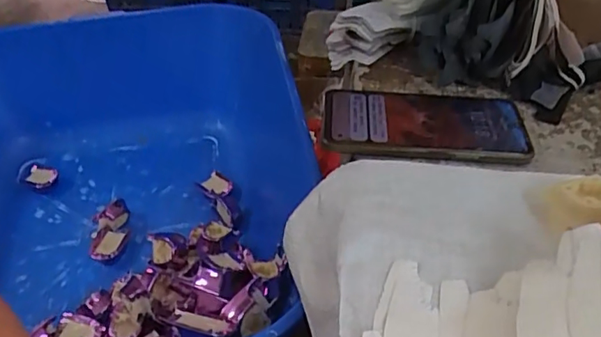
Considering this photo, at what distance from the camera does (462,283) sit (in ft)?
1.08

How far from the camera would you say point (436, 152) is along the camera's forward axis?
42.2 cm

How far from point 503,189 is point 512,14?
19.3cm

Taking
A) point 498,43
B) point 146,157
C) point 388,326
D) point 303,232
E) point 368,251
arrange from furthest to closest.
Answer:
1. point 146,157
2. point 498,43
3. point 303,232
4. point 368,251
5. point 388,326

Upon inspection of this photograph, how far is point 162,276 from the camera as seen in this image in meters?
0.57

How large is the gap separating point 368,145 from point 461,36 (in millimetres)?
150

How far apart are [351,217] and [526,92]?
228 millimetres

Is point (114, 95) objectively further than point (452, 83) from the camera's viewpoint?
Yes

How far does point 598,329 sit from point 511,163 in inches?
7.33

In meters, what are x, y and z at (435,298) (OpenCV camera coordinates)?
(0.080, 0.077, 0.324)

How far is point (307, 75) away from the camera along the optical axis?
1.23 metres

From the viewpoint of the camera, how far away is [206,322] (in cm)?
42.9

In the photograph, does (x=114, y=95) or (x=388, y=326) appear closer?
(x=388, y=326)

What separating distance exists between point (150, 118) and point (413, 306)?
2.078 feet

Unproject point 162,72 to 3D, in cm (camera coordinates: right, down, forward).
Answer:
(-21.3, -14.9, 84.0)

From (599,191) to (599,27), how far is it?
0.42m

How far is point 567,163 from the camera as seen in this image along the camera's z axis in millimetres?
432

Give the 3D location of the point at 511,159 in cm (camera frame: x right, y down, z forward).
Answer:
(16.3, -0.7, 42.2)

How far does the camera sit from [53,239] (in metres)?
0.72

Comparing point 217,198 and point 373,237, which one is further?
point 217,198

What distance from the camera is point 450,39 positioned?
49.0 centimetres

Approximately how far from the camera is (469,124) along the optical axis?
44.6cm

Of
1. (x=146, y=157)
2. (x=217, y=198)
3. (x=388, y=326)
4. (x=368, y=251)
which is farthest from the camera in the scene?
(x=146, y=157)
